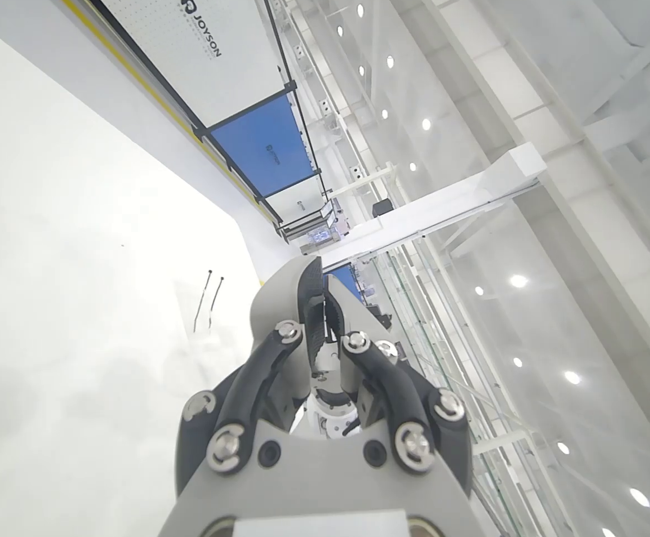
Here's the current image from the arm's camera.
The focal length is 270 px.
Which one is closer to the lens, the surface at (499, 379) or the surface at (354, 192), in this image?
Answer:
the surface at (499, 379)
Distance, the surface at (354, 192) to the surface at (509, 517)? No need to be exact.
Answer:
629 cm
Looking at this photo, what's the depth of the surface at (525, 245)? No need to be exact.
Answer:
307 cm
Measure how much further back the surface at (585, 497) is relative to the surface at (99, 259). No need to be exact.
Answer:
273 cm
